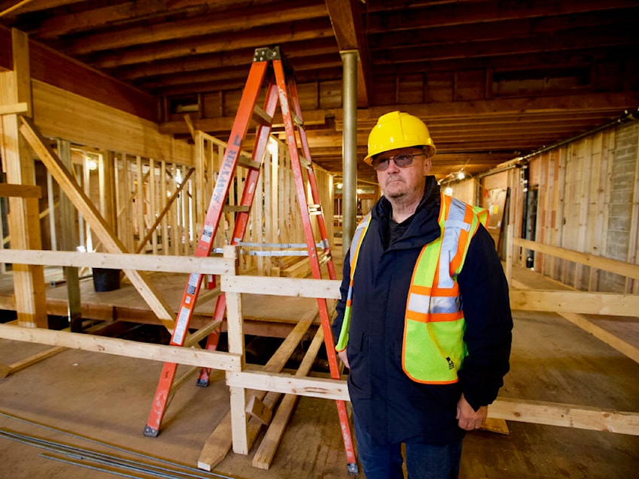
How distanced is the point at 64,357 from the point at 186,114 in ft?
13.2

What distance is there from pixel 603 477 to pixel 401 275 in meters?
2.03

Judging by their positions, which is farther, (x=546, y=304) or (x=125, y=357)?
(x=125, y=357)

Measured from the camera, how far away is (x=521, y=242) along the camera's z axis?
4583 mm

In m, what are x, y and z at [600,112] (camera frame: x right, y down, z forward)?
(4.28, -1.94, 4.73)

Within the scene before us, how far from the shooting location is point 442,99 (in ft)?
15.1

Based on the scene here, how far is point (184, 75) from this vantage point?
4615 millimetres

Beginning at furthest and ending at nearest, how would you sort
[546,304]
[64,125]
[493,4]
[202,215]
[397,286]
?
[202,215] > [64,125] > [493,4] > [546,304] > [397,286]

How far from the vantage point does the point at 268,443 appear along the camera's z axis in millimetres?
1969

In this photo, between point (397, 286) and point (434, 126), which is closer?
point (397, 286)

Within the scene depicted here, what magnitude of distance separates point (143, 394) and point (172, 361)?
1.05 meters

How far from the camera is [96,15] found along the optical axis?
3115mm

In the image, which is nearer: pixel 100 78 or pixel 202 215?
pixel 100 78

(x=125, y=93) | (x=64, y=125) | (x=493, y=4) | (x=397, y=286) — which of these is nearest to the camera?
(x=397, y=286)

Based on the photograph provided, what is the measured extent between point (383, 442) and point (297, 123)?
2.07 m

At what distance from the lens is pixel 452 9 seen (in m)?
3.26

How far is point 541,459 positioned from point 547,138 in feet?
21.4

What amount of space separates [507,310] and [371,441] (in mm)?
845

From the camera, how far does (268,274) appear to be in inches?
222

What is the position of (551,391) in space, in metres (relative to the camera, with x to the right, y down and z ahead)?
(2.04, 1.33, 2.71)

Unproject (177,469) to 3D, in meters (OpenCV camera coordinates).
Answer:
(-0.87, 1.40, 1.82)

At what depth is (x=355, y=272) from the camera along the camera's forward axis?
4.59ft

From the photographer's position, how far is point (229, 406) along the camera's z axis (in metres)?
2.51
